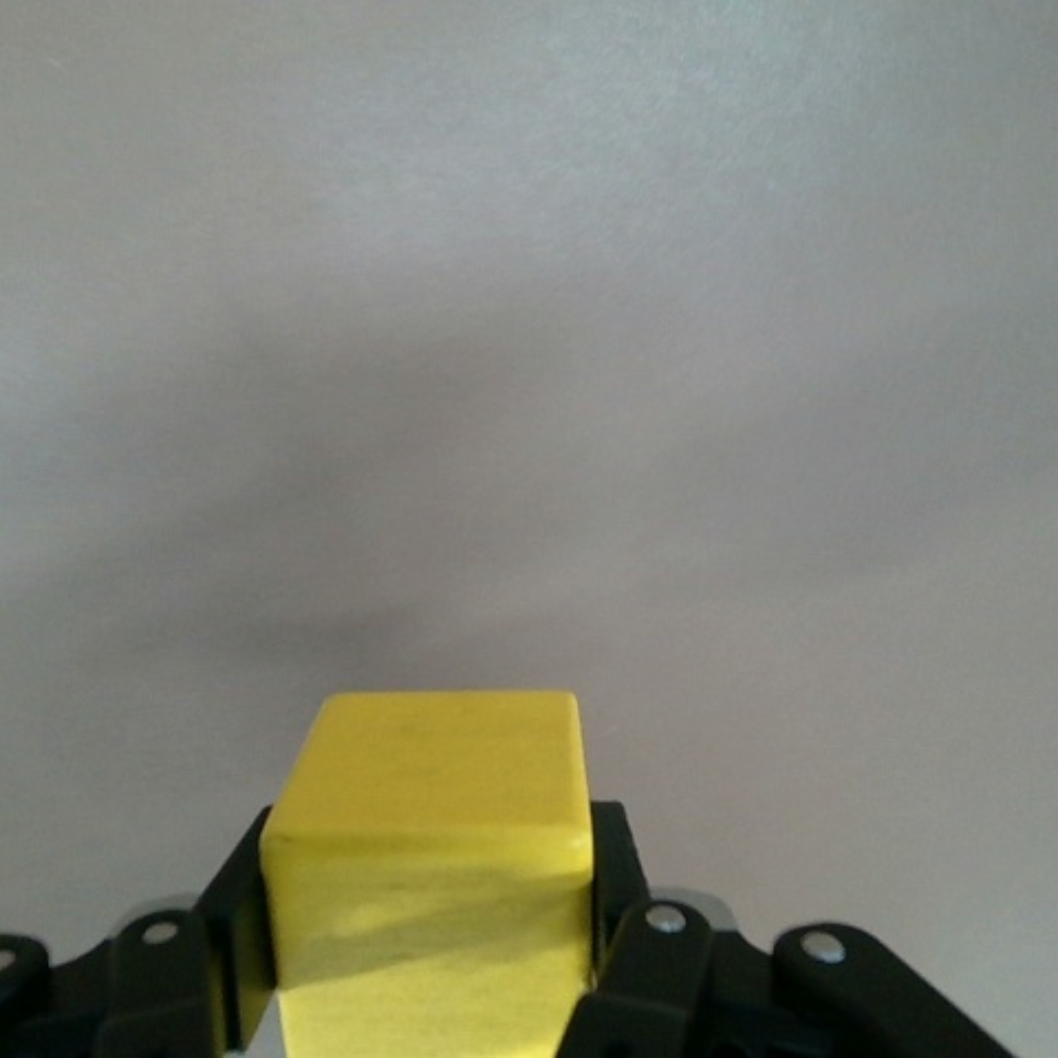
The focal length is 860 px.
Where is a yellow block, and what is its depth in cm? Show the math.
Pixel: (426, 843)
Edges: (265, 875), (591, 875)
Span in pixels = 591 − 265 = 326 px
True span ≈ 4.9 cm
Depth = focal length × true span ÷ span in pixels = 860 × 4.9 ÷ 326 = 12.9 cm
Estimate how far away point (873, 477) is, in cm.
28.1
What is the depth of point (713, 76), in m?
0.241
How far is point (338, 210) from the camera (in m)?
0.251
